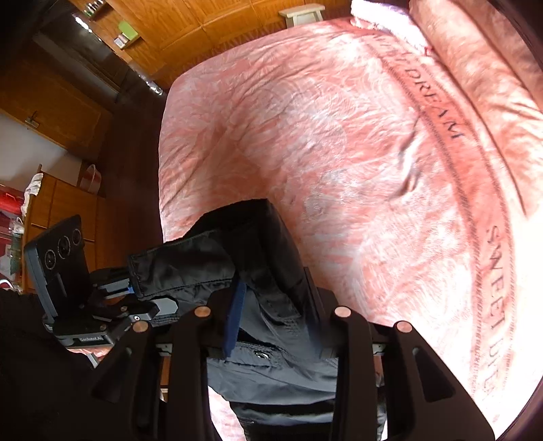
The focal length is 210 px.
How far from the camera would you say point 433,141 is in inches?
10.59

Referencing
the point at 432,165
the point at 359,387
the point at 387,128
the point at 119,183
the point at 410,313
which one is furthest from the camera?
the point at 119,183

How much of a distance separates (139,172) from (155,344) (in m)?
1.653

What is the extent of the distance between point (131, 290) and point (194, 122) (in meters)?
0.410

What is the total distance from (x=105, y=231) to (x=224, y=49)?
1.670 meters

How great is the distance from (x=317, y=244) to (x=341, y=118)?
229 millimetres

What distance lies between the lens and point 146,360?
0.052m

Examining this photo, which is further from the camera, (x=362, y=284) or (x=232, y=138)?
(x=232, y=138)

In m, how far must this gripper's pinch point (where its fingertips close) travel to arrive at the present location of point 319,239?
0.180

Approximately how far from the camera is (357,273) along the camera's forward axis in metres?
0.270

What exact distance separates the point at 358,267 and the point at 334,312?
215 millimetres

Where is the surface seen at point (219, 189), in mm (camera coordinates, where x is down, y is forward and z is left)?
(-60, 365, 96)

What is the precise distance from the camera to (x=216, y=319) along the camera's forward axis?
7.9 centimetres

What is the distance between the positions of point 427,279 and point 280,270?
0.257 meters

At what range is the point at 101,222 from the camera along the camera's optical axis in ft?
3.765

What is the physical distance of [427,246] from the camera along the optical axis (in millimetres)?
244

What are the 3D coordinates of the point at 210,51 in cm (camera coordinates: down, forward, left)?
(-136.1, 118.8, 49.4)

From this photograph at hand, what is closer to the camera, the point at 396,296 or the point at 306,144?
the point at 396,296

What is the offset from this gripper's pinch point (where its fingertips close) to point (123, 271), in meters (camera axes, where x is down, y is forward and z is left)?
(0.020, 0.063, 0.176)

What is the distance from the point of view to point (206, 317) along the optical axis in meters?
0.077

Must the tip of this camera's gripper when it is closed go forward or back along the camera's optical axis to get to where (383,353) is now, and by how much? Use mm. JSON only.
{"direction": "back", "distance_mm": 64}

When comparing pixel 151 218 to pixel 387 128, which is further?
pixel 151 218

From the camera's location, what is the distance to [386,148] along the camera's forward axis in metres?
0.295

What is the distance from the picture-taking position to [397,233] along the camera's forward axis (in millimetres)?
263

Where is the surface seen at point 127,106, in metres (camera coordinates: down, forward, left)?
(-1.395, 1.740, 1.739)

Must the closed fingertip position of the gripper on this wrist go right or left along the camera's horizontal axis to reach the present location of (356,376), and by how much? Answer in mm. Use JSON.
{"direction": "right", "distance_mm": 25}

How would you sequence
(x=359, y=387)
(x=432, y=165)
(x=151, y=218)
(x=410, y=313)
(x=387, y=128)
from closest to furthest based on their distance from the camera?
(x=359, y=387), (x=410, y=313), (x=432, y=165), (x=387, y=128), (x=151, y=218)
